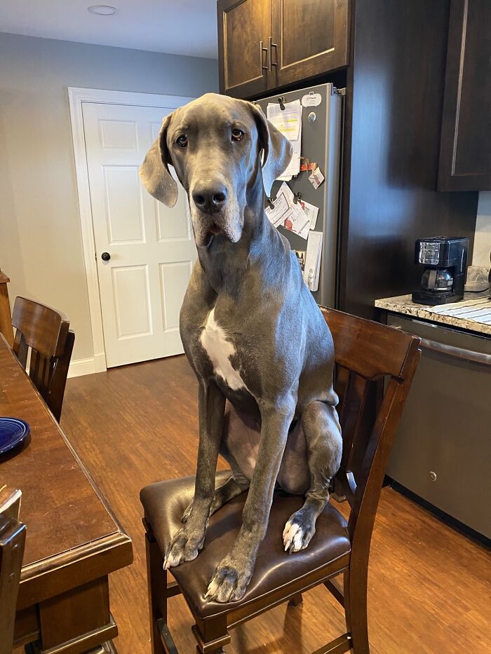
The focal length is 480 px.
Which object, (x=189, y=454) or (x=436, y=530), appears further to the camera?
(x=189, y=454)

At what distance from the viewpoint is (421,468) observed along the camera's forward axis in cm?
202

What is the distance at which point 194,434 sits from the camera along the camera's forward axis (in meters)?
2.77

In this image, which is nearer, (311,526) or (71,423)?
(311,526)

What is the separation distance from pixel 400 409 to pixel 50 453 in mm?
755

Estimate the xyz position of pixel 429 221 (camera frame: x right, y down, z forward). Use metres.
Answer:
(0.83, -0.48, 2.17)

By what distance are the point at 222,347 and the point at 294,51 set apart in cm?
159

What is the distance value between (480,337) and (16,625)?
1.58 meters

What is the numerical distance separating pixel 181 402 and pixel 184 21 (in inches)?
96.0

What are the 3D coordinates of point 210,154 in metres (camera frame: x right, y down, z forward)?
(-0.06, -0.30, 0.84)

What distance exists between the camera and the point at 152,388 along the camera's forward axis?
3.51 metres

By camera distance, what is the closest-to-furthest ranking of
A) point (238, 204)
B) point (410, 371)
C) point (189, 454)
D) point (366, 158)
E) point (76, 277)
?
point (238, 204) < point (410, 371) < point (366, 158) < point (189, 454) < point (76, 277)

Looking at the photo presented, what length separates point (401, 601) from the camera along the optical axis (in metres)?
1.63

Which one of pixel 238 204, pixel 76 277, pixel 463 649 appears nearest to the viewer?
pixel 238 204

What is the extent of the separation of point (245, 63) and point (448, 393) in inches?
69.2

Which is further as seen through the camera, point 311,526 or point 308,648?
point 308,648

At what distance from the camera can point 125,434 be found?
2812mm

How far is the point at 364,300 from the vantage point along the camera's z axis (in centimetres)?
207

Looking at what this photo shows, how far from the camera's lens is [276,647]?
4.83ft

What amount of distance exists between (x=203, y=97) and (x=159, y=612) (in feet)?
3.93

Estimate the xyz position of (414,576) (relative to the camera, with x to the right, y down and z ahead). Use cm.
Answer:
(61, 90, 173)

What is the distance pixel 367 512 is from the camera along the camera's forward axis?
1.14 m

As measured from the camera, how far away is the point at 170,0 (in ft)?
8.74
